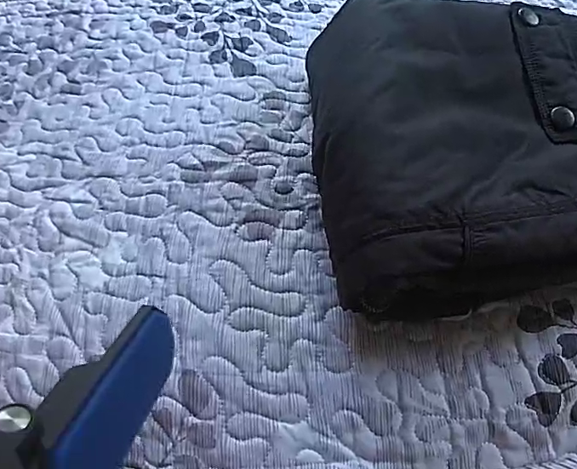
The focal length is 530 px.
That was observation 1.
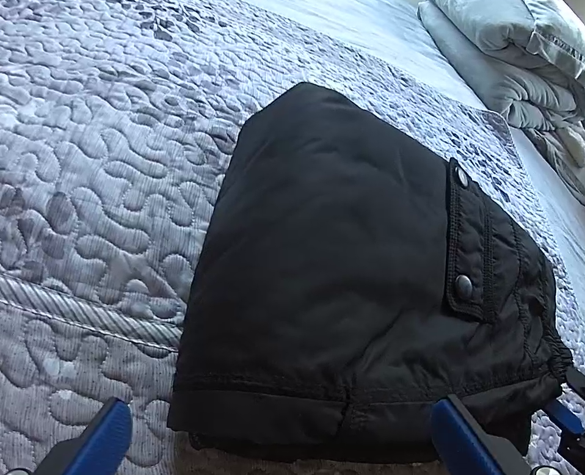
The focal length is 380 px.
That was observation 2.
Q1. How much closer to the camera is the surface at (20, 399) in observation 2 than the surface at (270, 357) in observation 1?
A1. 16.3 cm.

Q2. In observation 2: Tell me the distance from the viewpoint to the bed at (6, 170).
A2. 20.3 cm.

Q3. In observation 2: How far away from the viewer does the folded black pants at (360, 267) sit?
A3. 19.1 cm.

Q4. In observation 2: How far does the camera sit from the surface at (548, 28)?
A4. 79.1 cm.

